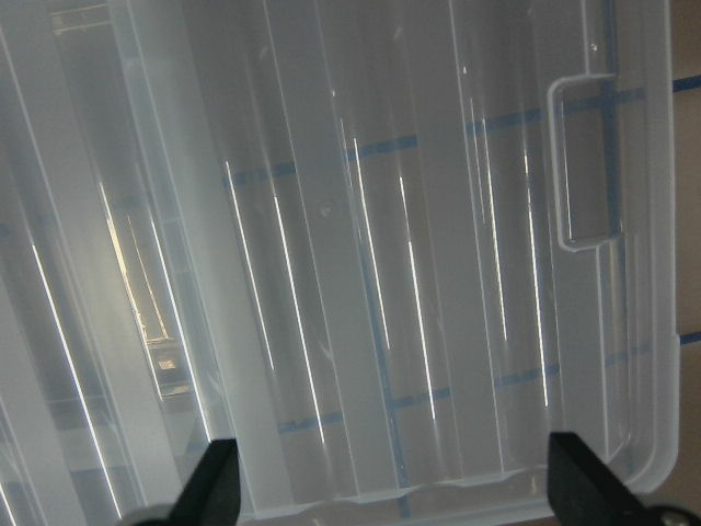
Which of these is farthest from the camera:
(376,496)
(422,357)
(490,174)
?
(376,496)

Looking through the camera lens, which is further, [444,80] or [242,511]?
[242,511]

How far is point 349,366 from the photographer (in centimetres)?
47.9

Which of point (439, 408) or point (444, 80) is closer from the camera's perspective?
point (444, 80)

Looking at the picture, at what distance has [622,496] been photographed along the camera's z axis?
0.365ft

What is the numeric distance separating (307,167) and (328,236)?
0.062 metres

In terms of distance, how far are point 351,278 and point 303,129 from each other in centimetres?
13.6

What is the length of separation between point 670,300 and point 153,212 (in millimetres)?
482

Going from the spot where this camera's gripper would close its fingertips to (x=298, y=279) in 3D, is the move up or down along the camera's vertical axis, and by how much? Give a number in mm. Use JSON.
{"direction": "up", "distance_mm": 43}

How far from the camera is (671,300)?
0.487 meters

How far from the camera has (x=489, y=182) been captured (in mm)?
447

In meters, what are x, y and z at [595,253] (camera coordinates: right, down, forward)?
(0.224, -0.009, 0.470)

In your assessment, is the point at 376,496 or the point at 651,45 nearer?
the point at 651,45

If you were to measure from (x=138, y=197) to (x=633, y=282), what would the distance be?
452 mm

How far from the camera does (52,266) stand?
0.432 metres

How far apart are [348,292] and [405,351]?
0.080 meters

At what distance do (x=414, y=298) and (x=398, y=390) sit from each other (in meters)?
0.093

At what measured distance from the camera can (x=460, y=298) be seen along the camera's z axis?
1.546 feet

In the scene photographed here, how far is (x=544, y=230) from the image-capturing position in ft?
1.513

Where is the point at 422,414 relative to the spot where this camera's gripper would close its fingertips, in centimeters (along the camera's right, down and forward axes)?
(5.6, 9.0, 33.6)

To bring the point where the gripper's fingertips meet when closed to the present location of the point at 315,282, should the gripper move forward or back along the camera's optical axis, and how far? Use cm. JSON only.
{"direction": "forward", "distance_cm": 29.7}

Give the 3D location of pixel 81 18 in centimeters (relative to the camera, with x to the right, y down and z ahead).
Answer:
(-20.9, -18.9, 39.0)

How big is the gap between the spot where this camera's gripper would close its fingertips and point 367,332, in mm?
312

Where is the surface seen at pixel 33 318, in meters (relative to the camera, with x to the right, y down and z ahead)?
(-0.277, 0.048, 0.440)

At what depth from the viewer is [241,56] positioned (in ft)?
1.336

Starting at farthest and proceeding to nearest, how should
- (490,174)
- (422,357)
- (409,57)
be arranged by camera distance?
(422,357), (490,174), (409,57)

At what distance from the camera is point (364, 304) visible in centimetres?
46.5
